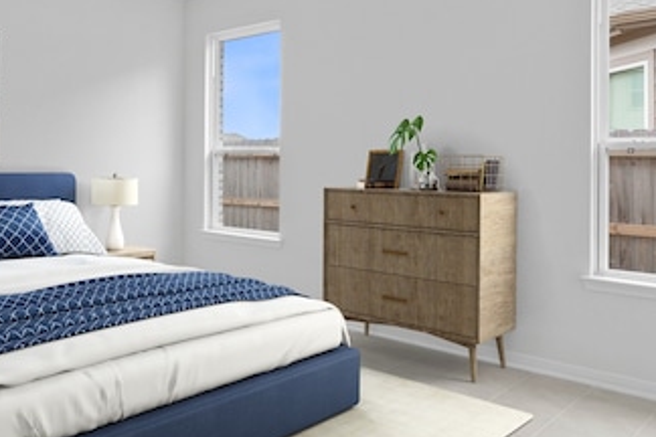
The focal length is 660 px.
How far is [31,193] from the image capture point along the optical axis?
4350 mm

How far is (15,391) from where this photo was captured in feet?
6.02

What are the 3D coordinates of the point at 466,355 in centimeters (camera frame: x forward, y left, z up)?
(427, -79, -81)

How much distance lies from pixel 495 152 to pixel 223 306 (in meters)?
2.08

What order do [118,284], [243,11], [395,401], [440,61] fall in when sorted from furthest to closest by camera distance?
[243,11] → [440,61] → [395,401] → [118,284]

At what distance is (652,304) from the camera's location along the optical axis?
12.0ft

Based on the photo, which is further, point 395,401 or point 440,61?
point 440,61

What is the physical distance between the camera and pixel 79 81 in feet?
15.7

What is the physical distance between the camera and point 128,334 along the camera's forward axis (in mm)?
2234

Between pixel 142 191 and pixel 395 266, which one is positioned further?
pixel 142 191

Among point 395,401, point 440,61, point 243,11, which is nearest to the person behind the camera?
point 395,401

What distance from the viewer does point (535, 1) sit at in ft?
12.7

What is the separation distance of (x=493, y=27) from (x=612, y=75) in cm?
69

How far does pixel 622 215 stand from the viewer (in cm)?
382

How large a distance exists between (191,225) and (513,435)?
11.2ft

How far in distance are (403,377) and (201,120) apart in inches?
114

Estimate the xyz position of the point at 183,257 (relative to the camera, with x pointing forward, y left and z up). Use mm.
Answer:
(5795, 1295, -352)

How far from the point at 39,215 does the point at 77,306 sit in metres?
1.64

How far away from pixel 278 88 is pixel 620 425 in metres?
3.14

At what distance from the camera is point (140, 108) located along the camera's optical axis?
5.29 meters

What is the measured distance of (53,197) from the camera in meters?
4.51

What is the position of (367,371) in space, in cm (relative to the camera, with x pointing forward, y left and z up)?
(384, -19, -84)

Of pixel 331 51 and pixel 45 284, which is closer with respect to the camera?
pixel 45 284
